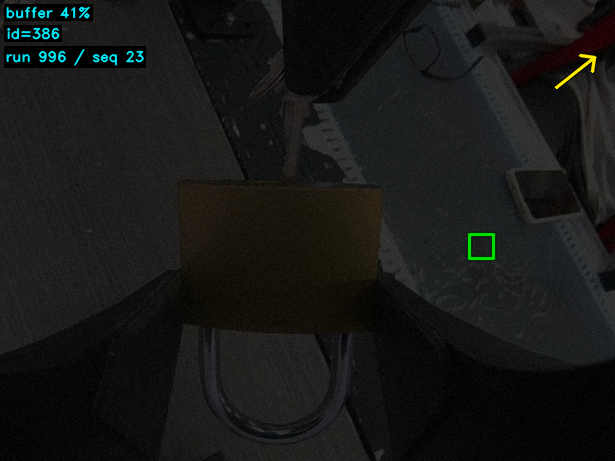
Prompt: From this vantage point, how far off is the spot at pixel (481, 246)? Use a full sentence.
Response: The camera sees the spot at pixel (481, 246) at a depth of 493 millimeters.

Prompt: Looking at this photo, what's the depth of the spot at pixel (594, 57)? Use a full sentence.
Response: The distance from the camera to the spot at pixel (594, 57) is 903 millimeters.

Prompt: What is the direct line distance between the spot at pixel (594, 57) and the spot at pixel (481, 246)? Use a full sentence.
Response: Measured in 3D, the distance from the spot at pixel (594, 57) to the spot at pixel (481, 246) is 690 millimeters.

